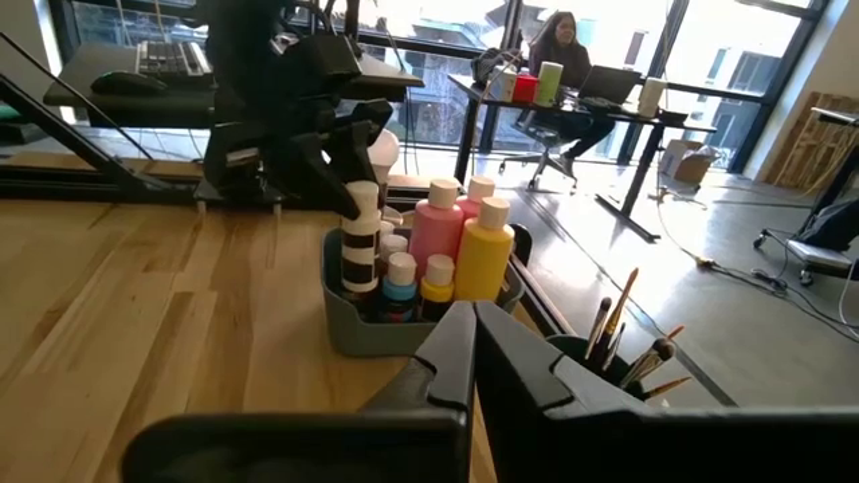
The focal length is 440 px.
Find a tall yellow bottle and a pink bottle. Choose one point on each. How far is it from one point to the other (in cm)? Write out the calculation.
Tall yellow bottle: at (487, 232), depth ≈ 41.1 cm
Pink bottle: at (436, 227), depth ≈ 42.9 cm
Offset in the image plane ≈ 4.8 cm
Depth offset = 42.9 - 41.1 = 1.8 cm
Straight-line distance = √(offset in the image plane² + depth offset²) = √(4.8² + 1.8²) = 5.1 cm
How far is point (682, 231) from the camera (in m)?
3.257
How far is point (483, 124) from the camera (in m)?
3.615
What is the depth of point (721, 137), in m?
4.649
